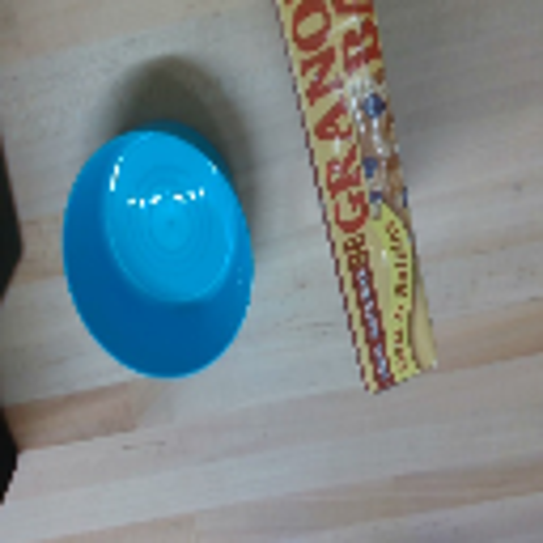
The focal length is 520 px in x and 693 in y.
sensor-to-blue bowl near (x=159, y=252) distance = 0.346 meters
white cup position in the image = No white cup in view
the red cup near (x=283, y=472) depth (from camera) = Can't see any red cup
